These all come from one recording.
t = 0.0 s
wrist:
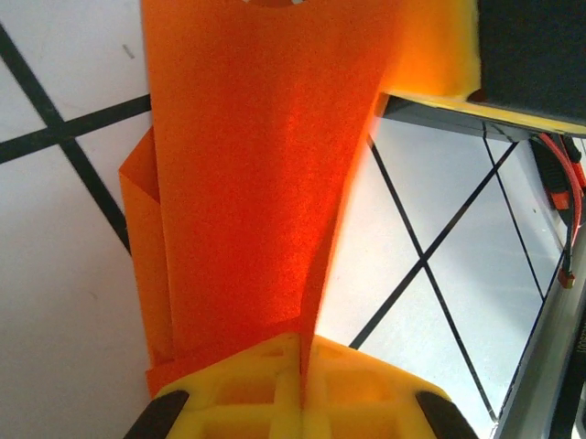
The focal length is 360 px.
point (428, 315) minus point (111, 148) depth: 2.8 inches
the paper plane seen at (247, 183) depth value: 4.1 inches
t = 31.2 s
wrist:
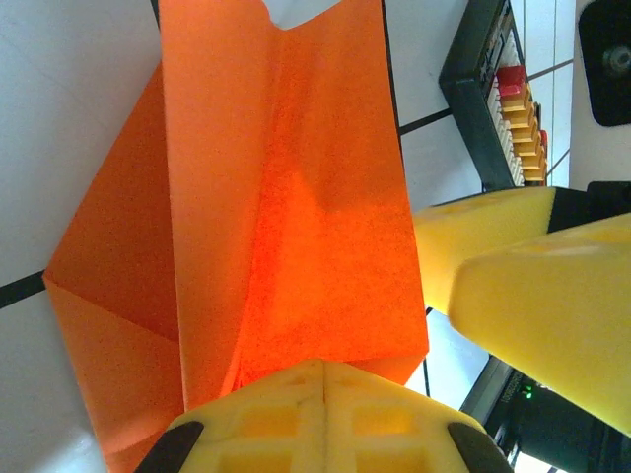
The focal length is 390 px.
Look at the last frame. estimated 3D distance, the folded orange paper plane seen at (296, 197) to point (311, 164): 0.4 inches
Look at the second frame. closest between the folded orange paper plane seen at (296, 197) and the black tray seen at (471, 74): the folded orange paper plane
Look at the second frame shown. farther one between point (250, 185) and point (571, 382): point (250, 185)
